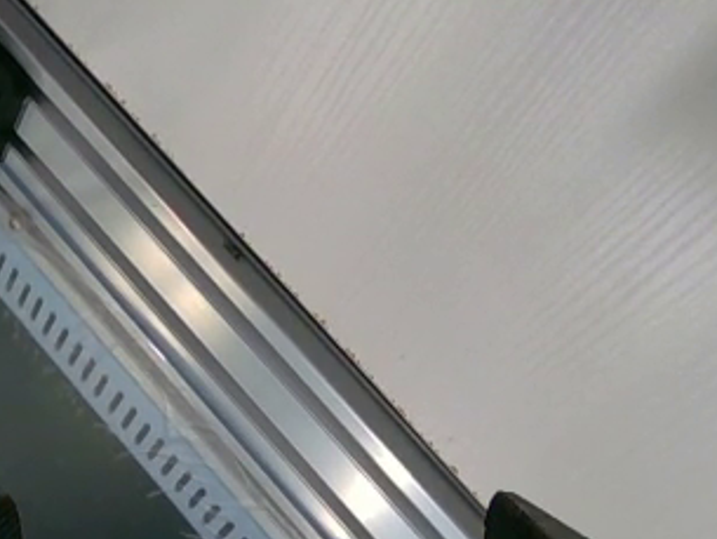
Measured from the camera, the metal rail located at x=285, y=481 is 41.9cm away.
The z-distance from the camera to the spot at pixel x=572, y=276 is 32.8cm.
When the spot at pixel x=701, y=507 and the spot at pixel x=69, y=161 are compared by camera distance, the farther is the spot at pixel x=69, y=161.
